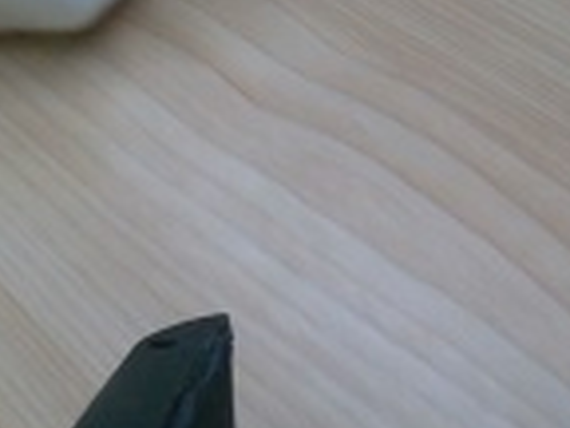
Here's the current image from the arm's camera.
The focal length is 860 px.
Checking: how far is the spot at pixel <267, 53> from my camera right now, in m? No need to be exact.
0.22 m
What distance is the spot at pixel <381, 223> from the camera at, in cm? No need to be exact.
18 cm
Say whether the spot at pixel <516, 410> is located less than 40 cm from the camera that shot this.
yep
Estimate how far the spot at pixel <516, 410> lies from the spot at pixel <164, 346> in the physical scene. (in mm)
85 mm
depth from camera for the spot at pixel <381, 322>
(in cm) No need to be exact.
17 cm
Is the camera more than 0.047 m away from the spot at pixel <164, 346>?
yep
